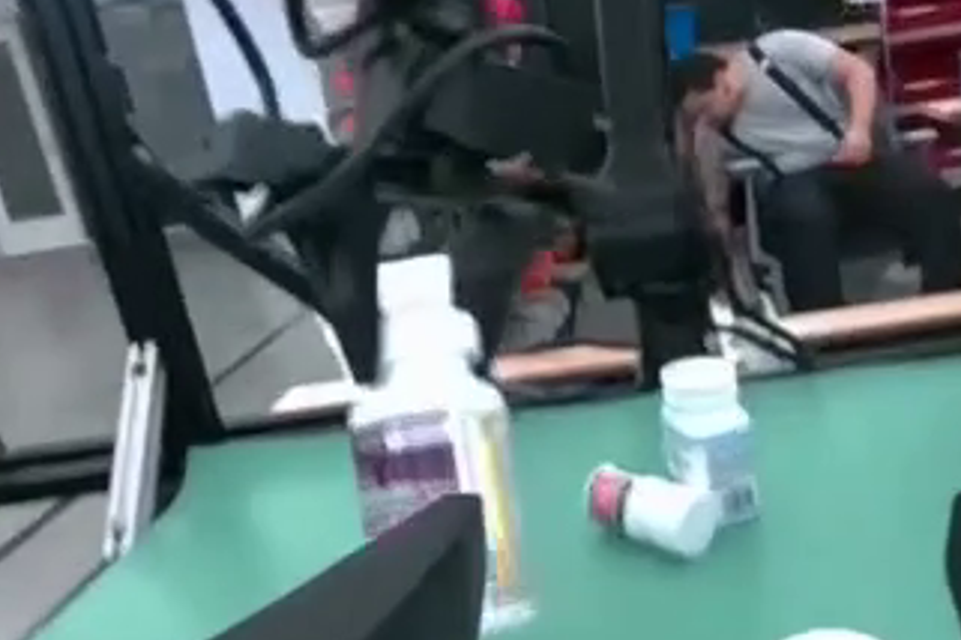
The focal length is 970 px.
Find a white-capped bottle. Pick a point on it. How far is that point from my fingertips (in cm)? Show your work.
Where the fingertips would meet: pixel (714, 527), depth: about 10.9 cm
White-capped bottle: pixel (426, 417), depth: about 35.8 cm
Forward = object depth - fingertip depth = 35.8 - 10.9 = 24.9 cm
Right of the fingertips: about -8.2 cm
Down from the fingertips: about 0.2 cm
Distance = sqrt(forward^2 + right^2 + down^2) = sqrt(24.9^2 + (-8.2)^2 + 0.2^2) = 26.2 cm
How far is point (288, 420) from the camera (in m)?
0.740
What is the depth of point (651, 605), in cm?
45.8
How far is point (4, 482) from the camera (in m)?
0.726
